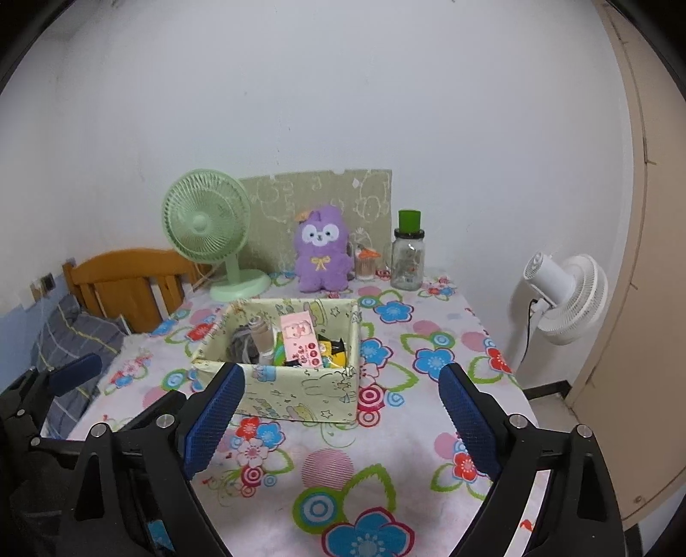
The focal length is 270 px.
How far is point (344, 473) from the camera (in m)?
0.241
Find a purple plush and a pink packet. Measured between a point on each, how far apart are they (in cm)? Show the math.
Purple plush: pixel (322, 253), depth ≈ 62.1 cm
Pink packet: pixel (300, 339), depth ≈ 31.5 cm
Difference in the image plane ≈ 15.0 cm
Depth difference = 62.1 - 31.5 = 30.6 cm
Distance = √(difference in the image plane² + depth difference²) = √(15.0² + 30.6²) = 34.1 cm
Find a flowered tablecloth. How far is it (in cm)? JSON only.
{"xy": [386, 450], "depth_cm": 26.5}
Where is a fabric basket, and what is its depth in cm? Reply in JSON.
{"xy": [296, 394], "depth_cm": 27.7}
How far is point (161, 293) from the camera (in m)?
0.805
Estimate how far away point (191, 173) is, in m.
0.446
